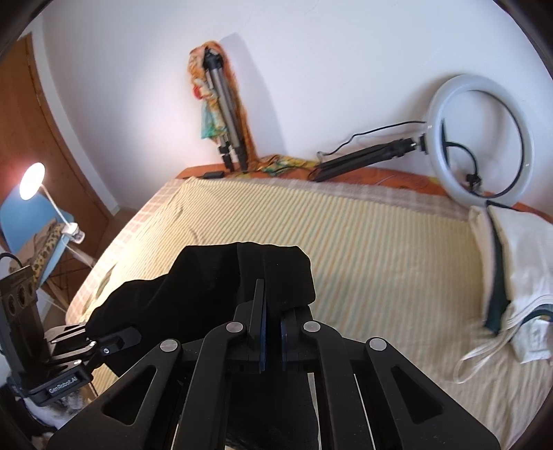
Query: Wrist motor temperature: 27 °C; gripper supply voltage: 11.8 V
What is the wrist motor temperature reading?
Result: The wrist motor temperature is 27 °C.
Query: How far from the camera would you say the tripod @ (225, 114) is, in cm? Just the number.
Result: 40.3
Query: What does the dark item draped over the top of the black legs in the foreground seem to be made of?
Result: Soft black fabric
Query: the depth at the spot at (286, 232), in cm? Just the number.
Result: 33.1
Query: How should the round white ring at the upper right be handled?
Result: Hold it gently by its frame or support and avoid pulling on the attached cable.
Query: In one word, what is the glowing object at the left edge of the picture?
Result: Lamp
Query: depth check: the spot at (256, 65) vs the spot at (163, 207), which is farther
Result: spot at (163, 207)
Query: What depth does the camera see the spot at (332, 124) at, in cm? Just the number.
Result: 38.1
